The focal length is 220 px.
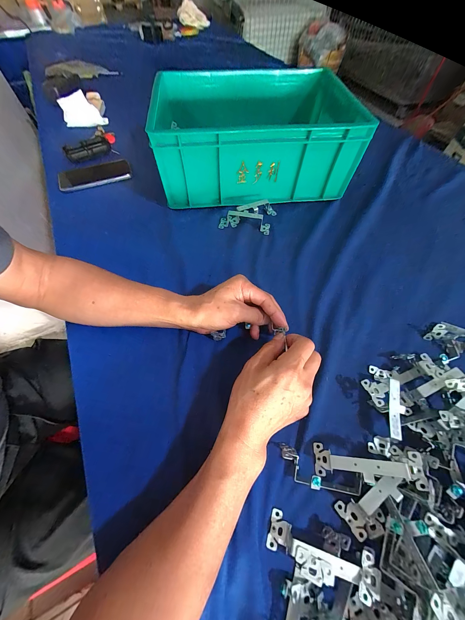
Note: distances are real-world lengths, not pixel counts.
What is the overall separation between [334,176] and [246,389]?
46.5 cm

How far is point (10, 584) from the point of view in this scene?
295mm

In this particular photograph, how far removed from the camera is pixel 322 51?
6.020 feet

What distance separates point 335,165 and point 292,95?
0.302 metres

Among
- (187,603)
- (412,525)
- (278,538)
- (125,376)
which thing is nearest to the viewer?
(187,603)

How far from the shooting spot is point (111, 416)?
0.285 meters

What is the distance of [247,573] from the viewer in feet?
0.714

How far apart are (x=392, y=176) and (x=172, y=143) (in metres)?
0.529

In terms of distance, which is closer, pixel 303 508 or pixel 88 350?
pixel 303 508

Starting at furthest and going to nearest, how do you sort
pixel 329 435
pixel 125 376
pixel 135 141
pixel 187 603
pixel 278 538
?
pixel 135 141
pixel 125 376
pixel 329 435
pixel 278 538
pixel 187 603

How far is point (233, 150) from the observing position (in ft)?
1.292

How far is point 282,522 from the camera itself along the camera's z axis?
23.7 centimetres

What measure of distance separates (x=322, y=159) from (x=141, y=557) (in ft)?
1.993

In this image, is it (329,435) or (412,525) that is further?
(329,435)

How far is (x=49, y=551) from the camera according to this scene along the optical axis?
12.35 inches

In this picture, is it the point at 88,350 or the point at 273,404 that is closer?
the point at 273,404

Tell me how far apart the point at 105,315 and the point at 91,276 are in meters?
0.060

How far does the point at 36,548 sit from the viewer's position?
309 millimetres

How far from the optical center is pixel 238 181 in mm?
453

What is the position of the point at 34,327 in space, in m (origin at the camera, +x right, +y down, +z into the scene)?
(-0.941, 0.084, 1.054)

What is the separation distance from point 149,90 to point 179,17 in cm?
72.9

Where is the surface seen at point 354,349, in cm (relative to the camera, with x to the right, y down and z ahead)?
(18.3, 5.9, 33.3)

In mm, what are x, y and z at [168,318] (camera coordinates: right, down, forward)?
(-90, 13, 310)
